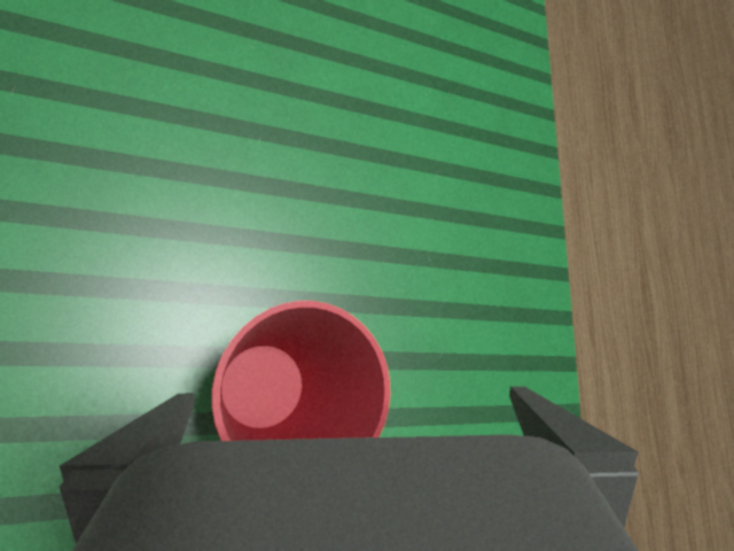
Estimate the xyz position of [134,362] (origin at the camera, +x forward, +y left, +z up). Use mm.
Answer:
(295, 146, -54)

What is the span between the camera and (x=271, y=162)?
35.7 centimetres

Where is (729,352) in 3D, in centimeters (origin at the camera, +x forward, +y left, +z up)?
(183.3, -141.5, -30.2)

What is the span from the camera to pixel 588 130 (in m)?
1.758

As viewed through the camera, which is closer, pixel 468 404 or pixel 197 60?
pixel 197 60

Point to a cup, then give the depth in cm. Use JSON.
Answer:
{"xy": [302, 377], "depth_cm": 32.8}

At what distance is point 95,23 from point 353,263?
24.6 cm

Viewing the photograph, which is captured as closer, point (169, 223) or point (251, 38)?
point (169, 223)

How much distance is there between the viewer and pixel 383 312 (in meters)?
0.369

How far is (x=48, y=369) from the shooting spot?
10.90 inches

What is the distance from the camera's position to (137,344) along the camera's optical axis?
29.7 centimetres

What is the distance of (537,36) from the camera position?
50.4 centimetres

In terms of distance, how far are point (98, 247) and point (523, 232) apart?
35.0cm

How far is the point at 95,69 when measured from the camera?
32.0 cm

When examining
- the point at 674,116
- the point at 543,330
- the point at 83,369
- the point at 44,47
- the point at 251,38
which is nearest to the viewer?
the point at 83,369

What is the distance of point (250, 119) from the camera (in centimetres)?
35.7

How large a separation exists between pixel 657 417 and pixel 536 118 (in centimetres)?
154.3

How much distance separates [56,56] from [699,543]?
6.895 ft
